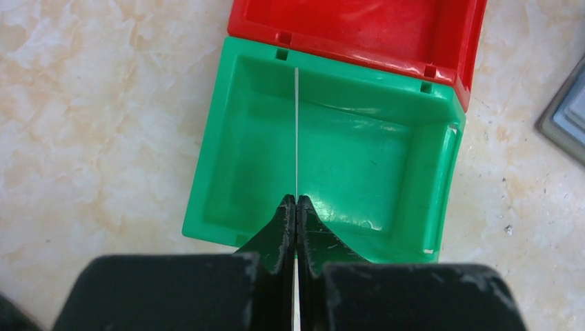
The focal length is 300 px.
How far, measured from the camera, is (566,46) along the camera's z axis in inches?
10.39

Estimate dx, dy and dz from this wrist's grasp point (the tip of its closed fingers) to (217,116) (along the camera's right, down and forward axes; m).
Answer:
(-0.047, -0.048, 0.024)

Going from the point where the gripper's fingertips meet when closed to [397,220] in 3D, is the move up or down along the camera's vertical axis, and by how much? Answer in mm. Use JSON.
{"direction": "down", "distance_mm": 26}

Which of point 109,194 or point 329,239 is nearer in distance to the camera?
point 329,239

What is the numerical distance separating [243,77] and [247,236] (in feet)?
0.339

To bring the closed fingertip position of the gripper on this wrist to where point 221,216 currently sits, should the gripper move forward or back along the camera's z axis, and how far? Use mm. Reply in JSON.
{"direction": "forward", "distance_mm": 41}

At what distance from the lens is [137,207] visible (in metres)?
0.247

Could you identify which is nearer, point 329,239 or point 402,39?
point 329,239

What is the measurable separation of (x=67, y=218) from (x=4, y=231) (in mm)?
51

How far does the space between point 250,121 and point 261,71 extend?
6.3cm

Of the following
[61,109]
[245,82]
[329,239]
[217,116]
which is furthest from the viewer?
[61,109]

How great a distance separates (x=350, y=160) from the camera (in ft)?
0.826

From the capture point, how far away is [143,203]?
0.247 metres

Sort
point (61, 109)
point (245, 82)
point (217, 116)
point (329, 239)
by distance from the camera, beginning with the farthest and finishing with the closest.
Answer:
point (61, 109) > point (245, 82) > point (217, 116) > point (329, 239)

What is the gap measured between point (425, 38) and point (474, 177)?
128 mm

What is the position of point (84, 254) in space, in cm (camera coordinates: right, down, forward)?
(-17.7, 7.4, 24.5)

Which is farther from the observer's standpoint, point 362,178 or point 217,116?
point 362,178

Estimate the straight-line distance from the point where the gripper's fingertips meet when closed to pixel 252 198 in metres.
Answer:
0.107

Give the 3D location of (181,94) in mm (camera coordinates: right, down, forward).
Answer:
(-97, -59, 249)

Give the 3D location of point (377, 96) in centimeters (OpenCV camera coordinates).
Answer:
(5.3, -4.5, 19.6)

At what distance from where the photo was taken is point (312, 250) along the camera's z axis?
0.266 ft

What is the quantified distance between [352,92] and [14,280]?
0.308 meters

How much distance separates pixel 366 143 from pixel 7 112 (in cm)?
30.0

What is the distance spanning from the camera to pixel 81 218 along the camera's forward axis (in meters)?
0.245

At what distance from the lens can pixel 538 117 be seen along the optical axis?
0.861 ft

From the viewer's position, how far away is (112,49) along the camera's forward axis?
0.248 metres

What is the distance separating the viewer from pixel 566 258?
0.262 metres
